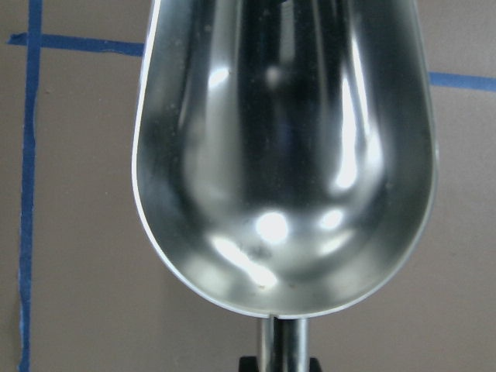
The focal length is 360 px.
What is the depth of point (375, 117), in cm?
16.1
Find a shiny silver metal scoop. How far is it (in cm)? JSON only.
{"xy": [260, 142], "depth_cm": 16.1}
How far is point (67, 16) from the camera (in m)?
0.264
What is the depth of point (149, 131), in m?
0.154
